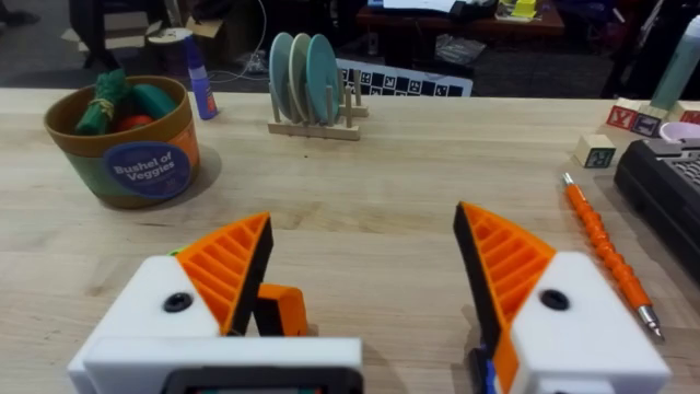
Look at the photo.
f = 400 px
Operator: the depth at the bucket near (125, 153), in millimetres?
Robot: I'd say 381 millimetres.
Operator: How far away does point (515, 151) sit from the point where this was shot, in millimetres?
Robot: About 517 millimetres.
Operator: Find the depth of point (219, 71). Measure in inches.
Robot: Approximately 124.9 inches.
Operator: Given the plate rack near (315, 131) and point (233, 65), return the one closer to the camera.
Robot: The plate rack near (315, 131) sits closer.
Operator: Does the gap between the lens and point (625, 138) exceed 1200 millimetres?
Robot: No
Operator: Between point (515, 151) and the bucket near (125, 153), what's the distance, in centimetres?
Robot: Straight line: 44.8 centimetres.
